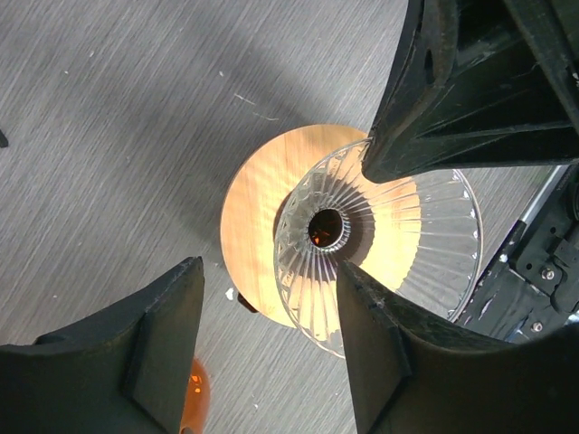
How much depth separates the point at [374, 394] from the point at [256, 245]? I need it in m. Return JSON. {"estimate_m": 0.13}
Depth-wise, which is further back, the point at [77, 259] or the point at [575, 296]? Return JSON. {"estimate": "point at [575, 296]"}
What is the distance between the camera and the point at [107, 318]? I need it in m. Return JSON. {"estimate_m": 0.08}
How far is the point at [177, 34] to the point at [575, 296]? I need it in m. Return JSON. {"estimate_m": 0.43}
